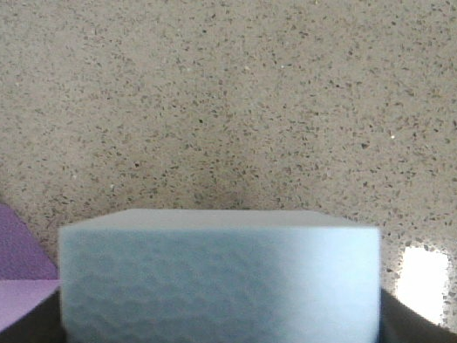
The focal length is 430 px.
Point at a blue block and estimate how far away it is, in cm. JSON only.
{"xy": [201, 314], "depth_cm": 8.0}
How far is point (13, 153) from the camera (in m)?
0.270
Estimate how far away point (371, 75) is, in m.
0.243
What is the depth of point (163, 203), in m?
0.247
